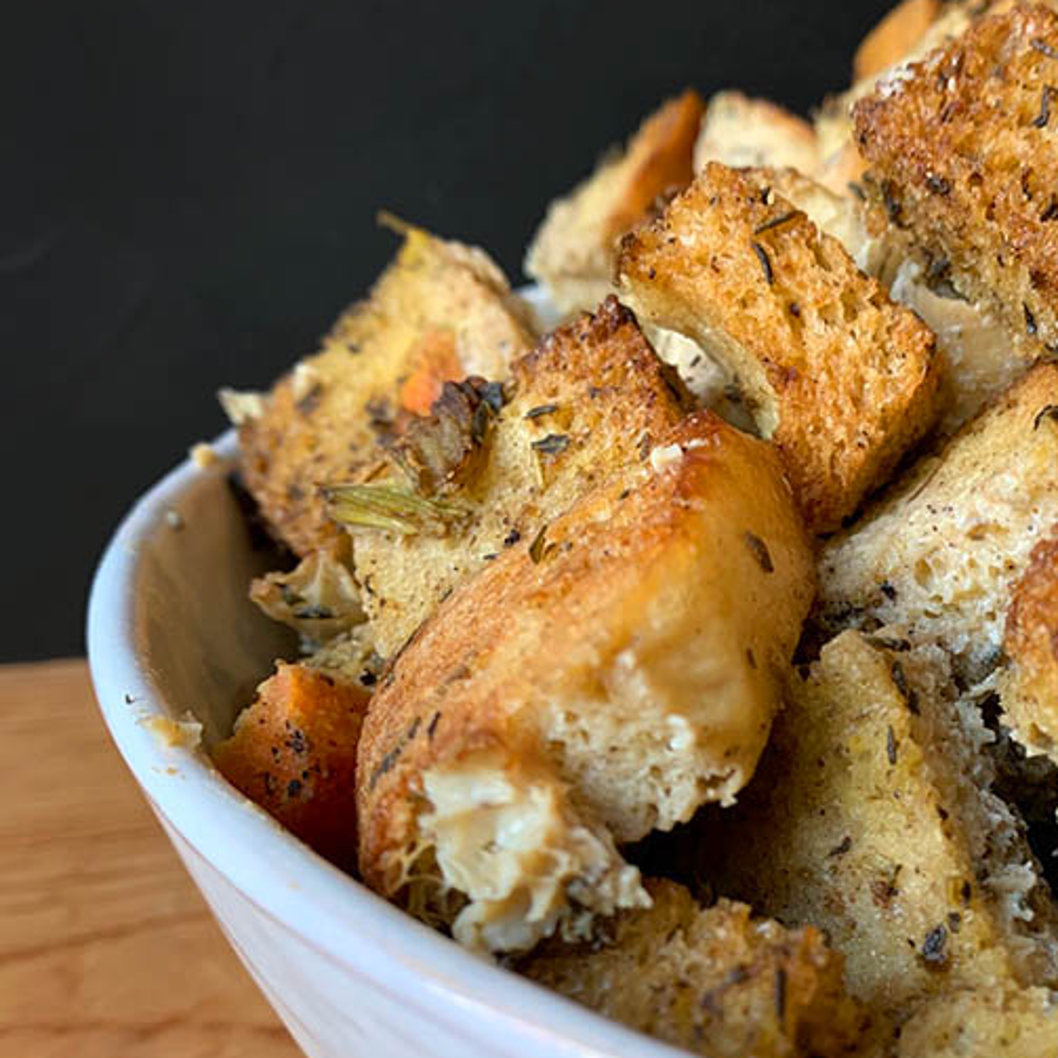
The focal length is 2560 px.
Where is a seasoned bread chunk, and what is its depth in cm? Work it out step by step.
Location: (585, 693)
Opposite edges: (409, 907), (775, 461)
Size in pixels = √((775 - 409)² + (907 - 461)²) = 577 px
Real size ≈ 3.6 cm
Depth = focal length × real size / size in pixels = 2560 × 3.6 / 577 = 16.0 cm
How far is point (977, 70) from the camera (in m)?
0.19
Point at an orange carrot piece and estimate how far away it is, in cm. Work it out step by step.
Location: (301, 758)
Opposite edges: (280, 665), (335, 863)
Size in pixels = √((335 - 280)² + (863 - 665)²) = 205 px
Real size ≈ 1.5 cm
Depth = focal length × real size / size in pixels = 2560 × 1.5 / 205 = 18.7 cm
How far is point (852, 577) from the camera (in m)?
0.18
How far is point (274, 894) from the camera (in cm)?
15.6
